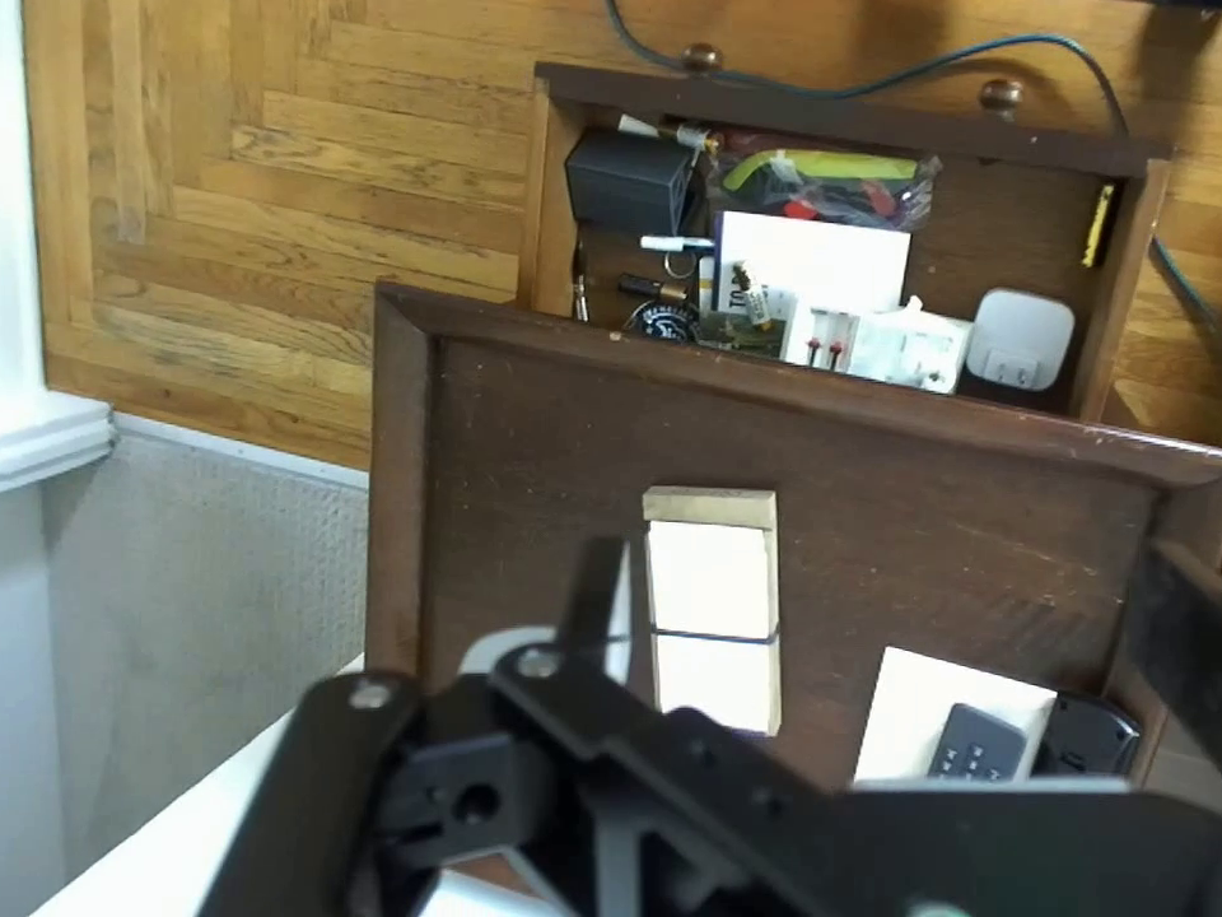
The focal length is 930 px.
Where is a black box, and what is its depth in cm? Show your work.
Position in the image: (632, 180)
Edge pixels: (566, 172), (699, 196)
Size in pixels = sqrt((699 - 566)**2 + (196 - 172)**2) = 135 px
Actual size ~ 9.0 cm
Distance from the camera = focal length * actual size / size in pixels = 930 * 9.0 / 135 = 62.0 cm
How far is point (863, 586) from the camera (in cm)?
57.5
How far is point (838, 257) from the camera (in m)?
0.61
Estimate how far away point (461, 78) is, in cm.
123.1
